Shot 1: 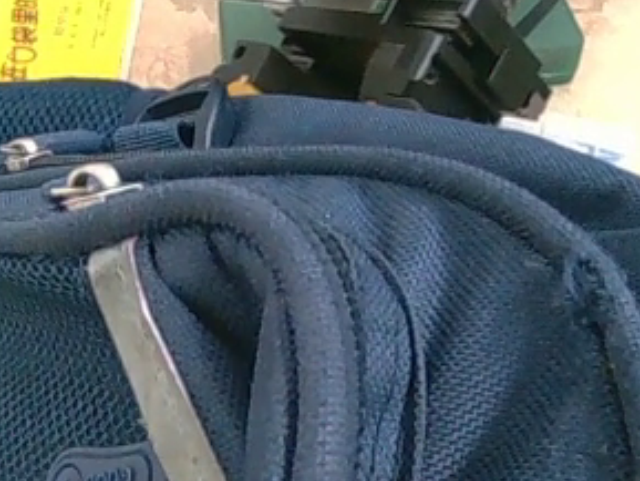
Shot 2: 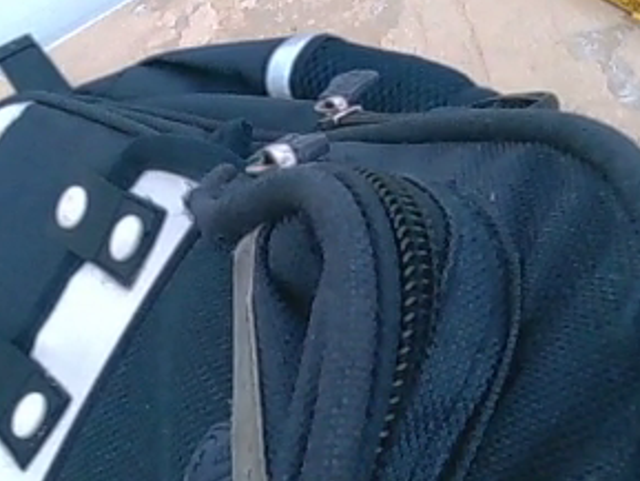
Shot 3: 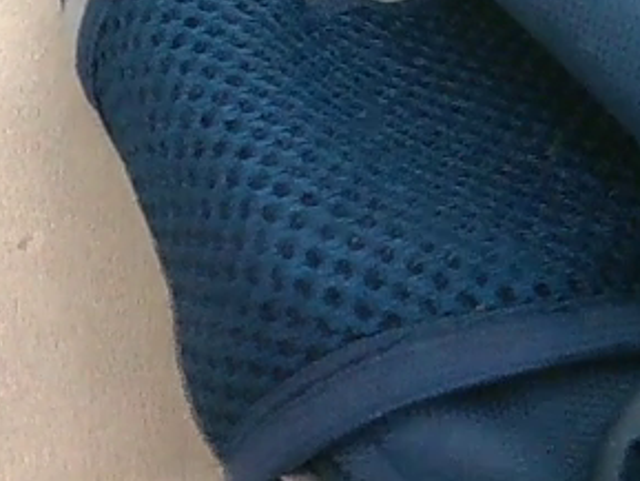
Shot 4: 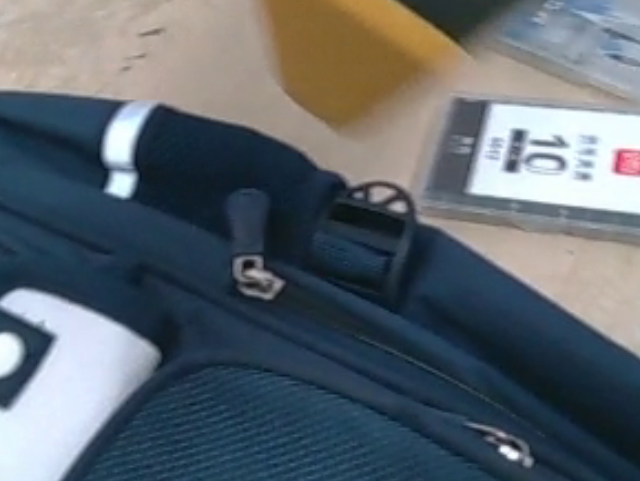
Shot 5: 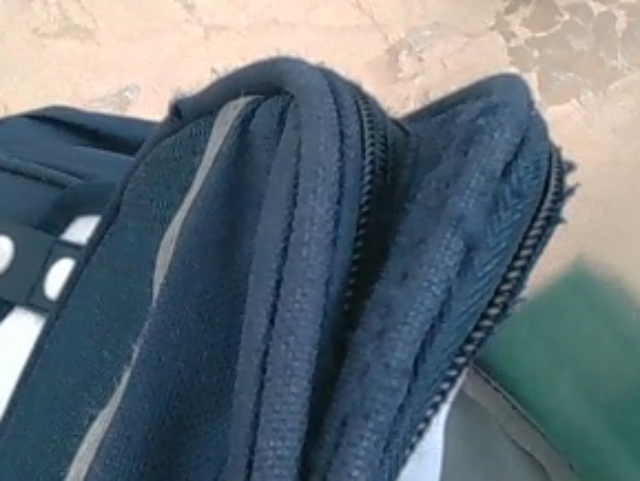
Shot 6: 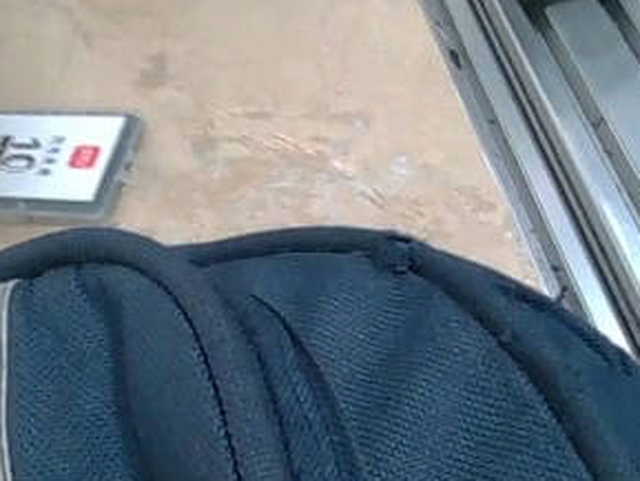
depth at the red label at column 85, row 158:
357 mm
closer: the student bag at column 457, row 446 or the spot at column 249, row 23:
the student bag at column 457, row 446
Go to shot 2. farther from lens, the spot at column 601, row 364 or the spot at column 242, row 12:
the spot at column 242, row 12
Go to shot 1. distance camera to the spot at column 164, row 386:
105 mm
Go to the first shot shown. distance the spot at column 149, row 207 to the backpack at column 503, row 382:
49 mm
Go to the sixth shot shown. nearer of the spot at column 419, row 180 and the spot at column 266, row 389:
the spot at column 266, row 389
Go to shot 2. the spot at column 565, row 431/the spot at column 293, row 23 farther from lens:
the spot at column 293, row 23
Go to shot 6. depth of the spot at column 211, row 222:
337 mm
